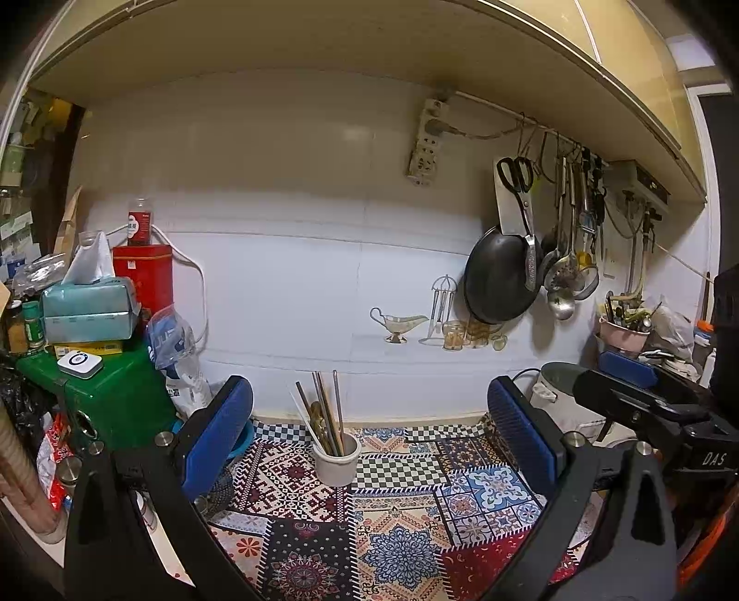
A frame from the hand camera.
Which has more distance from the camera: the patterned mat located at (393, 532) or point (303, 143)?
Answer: point (303, 143)
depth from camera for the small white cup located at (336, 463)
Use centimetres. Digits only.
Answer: 45.6
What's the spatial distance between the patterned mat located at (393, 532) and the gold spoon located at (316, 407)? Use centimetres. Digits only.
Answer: 28.9
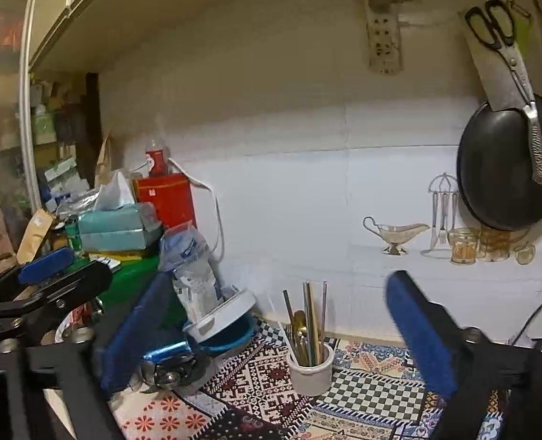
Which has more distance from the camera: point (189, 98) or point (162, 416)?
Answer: point (189, 98)
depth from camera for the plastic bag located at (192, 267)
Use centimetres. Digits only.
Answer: 65.4
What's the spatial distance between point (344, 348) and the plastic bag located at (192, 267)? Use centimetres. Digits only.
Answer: 40.4
